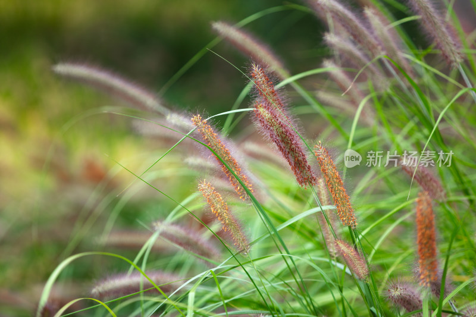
the reddish seed head located at (426, 240) grip opening ... 18mm
the grass plume located at (223, 155) actual length ... 89mm
the reddish seed head located at (426, 240) max extent ... 87mm
range to the reddish seed head located at (426, 240) ... 632mm
